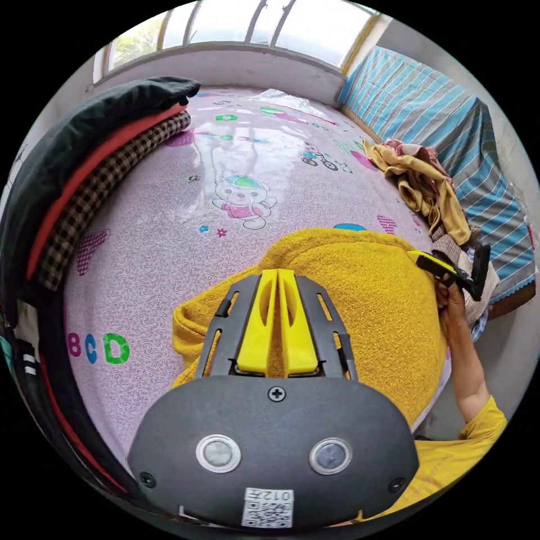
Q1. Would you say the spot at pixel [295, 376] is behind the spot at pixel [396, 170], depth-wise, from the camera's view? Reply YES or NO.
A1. NO.

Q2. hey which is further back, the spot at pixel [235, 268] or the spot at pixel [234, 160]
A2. spot at pixel [234, 160]

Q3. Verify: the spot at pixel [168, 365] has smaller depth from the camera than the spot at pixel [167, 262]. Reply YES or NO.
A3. YES.

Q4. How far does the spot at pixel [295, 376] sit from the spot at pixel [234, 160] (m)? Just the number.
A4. 0.408

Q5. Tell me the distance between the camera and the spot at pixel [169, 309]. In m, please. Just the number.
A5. 0.174

